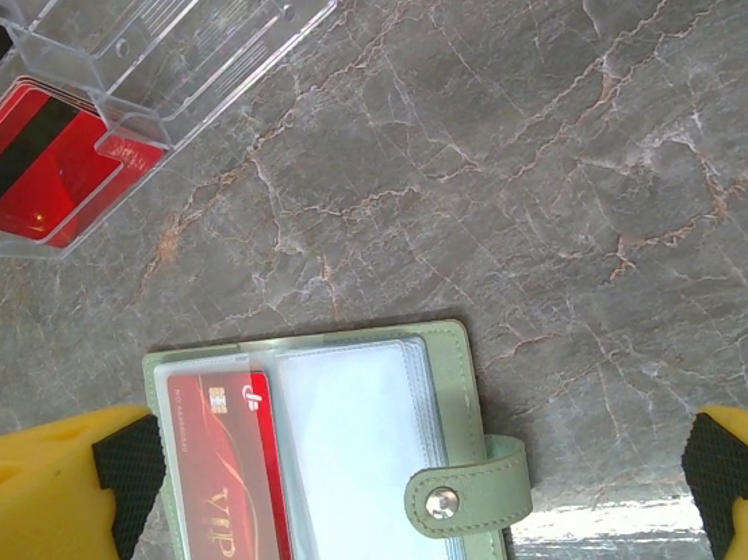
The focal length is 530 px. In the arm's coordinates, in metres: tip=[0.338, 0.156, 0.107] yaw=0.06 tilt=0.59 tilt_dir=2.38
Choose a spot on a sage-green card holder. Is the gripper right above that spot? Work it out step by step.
Sage-green card holder: at (392, 472)
Going straight down, the gripper lands at: (536, 328)
Offset right in the image: about -0.050 m
Offset up in the image: about -0.056 m
Image right, in the arm's axes = (cos(yaw), sin(yaw)) = (cos(0.06), sin(0.06)) = (0.998, 0.060)
Image up, in the arm's axes = (-sin(yaw), cos(yaw)) = (-0.060, 0.998)
Move = offset right * image right + offset up * image up = -0.050 * (0.998, 0.060) + (-0.056) * (-0.060, 0.998) = (-0.047, -0.059) m
New position = tip + move = (0.338, 0.156) + (-0.047, -0.059) = (0.291, 0.097) m
Distance to move = sqrt((-0.047)^2 + (-0.059)^2) = 0.075 m
Lined up (within 0.02 m)? 0.075 >= 0.02, so no
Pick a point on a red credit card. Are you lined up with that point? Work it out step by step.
Red credit card: at (221, 410)
Going straight down, the gripper lands at: (536, 328)
Offset right in the image: about -0.130 m
Offset up in the image: about -0.044 m
Image right, in the arm's axes = (cos(yaw), sin(yaw)) = (cos(0.06), sin(0.06)) = (0.998, 0.060)
Image up, in the arm's axes = (-sin(yaw), cos(yaw)) = (-0.060, 0.998)
Move = offset right * image right + offset up * image up = -0.130 * (0.998, 0.060) + (-0.044) * (-0.060, 0.998) = (-0.127, -0.052) m
New position = tip + move = (0.338, 0.156) + (-0.127, -0.052) = (0.211, 0.104) m
Distance to move = sqrt((-0.127)^2 + (-0.052)^2) = 0.137 m
Lined up (within 0.02 m)? 0.137 >= 0.02, so no
